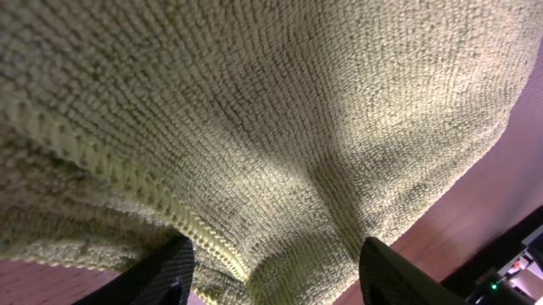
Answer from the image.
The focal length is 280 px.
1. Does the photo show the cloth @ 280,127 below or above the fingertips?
above
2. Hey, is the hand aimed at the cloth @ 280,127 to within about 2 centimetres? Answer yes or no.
no
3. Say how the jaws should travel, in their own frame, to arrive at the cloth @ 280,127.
0.3 centimetres right, then 4.2 centimetres up, then 0.8 centimetres forward
